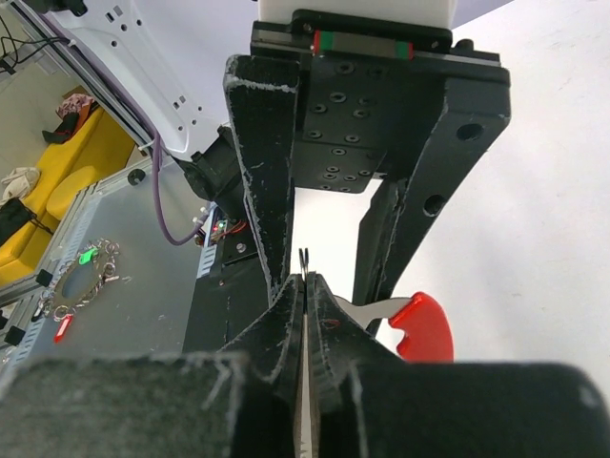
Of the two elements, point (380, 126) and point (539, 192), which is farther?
point (539, 192)

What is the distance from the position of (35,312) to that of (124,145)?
2556 mm

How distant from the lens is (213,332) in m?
0.512

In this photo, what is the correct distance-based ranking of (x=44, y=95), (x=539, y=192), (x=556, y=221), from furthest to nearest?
(x=44, y=95) → (x=539, y=192) → (x=556, y=221)

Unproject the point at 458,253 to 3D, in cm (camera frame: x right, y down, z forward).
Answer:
(15.9, 2.5, 42.3)

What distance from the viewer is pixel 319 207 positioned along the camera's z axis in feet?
1.879

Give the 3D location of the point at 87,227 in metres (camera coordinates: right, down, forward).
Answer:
(-0.467, -0.003, 0.885)

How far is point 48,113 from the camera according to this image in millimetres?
3144

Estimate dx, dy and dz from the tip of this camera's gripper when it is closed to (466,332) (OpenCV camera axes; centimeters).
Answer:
(14.5, 7.4, 21.9)

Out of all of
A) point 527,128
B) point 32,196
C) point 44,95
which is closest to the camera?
point 527,128

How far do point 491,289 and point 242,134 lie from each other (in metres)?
0.329

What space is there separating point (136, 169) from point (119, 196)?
2.77 inches

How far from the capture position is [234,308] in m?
0.520

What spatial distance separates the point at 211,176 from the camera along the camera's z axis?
1.927 feet

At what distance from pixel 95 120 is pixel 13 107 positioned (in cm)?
58.5

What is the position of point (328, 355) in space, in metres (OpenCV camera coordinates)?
(0.004, 0.023, 0.075)

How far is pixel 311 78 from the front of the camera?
0.432 ft

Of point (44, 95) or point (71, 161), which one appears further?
point (44, 95)

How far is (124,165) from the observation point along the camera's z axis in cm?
299.3

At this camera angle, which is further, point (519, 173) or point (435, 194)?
point (519, 173)

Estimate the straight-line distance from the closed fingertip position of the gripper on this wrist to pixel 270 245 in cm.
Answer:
2.3

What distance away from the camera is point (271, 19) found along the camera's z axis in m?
0.129

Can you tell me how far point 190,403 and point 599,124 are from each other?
0.542 metres

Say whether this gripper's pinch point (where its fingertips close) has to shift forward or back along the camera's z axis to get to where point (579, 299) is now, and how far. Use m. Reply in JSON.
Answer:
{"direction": "forward", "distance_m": 0.191}

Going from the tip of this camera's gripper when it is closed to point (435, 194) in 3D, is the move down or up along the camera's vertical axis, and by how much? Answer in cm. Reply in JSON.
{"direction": "up", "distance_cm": 3.2}

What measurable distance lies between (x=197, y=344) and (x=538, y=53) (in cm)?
59.9

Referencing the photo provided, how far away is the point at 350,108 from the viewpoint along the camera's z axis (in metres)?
0.143
